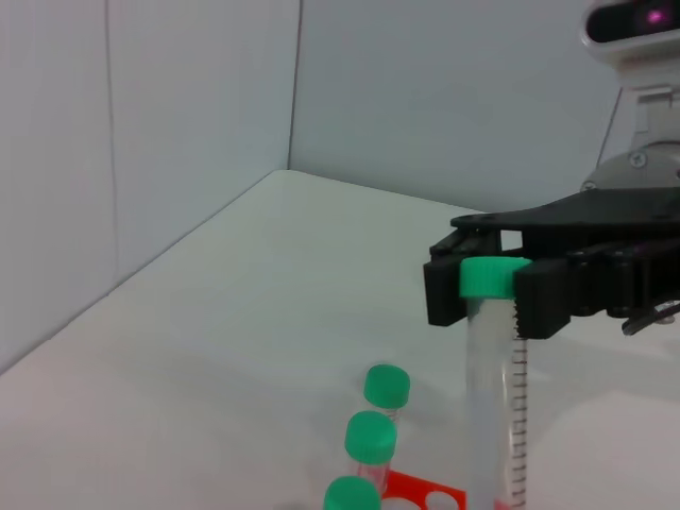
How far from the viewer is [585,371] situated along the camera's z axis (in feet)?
1.739

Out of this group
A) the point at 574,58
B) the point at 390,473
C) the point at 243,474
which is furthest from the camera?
the point at 574,58

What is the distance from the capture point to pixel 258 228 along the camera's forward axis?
2.263 ft

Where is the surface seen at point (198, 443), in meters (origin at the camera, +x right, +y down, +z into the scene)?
(-0.084, 0.116, 0.406)

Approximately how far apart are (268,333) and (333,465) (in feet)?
0.479

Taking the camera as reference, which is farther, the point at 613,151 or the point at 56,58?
the point at 613,151

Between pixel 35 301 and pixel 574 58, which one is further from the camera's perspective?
pixel 574 58

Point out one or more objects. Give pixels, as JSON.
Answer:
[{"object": "green screw cap", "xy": [493, 274]}]

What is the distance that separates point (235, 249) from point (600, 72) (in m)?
0.442

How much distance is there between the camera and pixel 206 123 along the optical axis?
24.79 inches

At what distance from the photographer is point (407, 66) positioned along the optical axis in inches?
30.47

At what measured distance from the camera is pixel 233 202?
74.2 centimetres

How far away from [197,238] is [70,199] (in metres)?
0.195

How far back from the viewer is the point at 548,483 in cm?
41.4

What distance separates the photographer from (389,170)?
0.834 metres

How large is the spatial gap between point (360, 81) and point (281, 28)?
11.8 cm

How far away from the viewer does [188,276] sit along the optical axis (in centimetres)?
58.4

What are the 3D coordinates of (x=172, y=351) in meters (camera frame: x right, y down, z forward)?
(-0.119, 0.070, 0.485)
